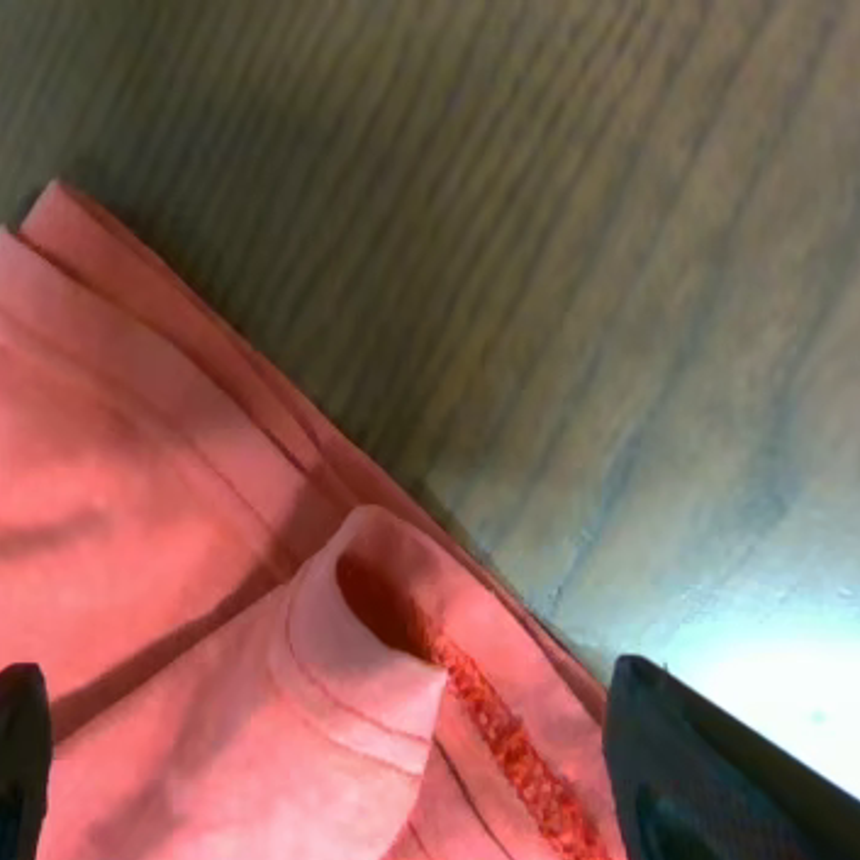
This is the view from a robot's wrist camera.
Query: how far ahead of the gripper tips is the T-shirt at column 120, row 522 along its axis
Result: 70 millimeters
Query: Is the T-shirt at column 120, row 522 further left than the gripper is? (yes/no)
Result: yes
